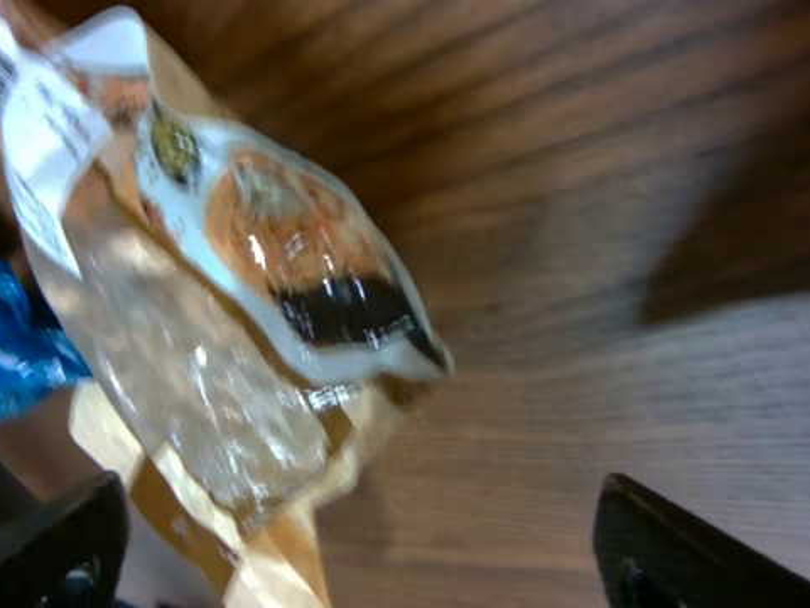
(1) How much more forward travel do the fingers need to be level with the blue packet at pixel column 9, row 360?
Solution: Around 110 mm forward.
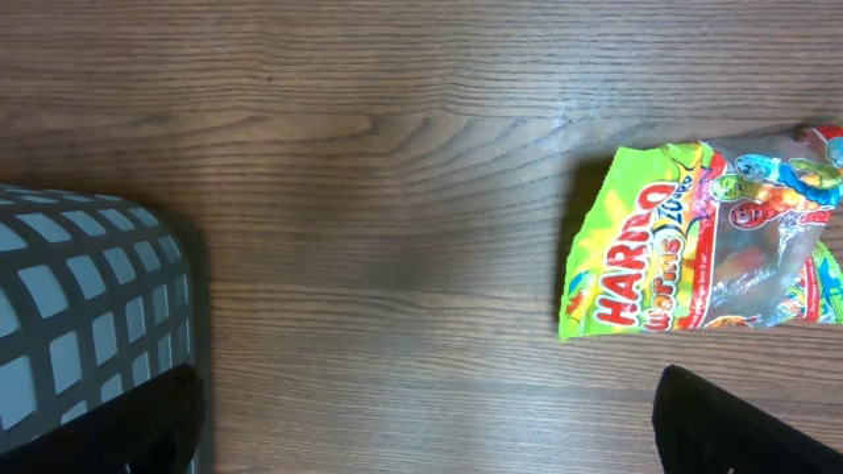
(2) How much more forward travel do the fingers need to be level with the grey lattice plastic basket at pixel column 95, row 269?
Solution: Around 101 mm forward.
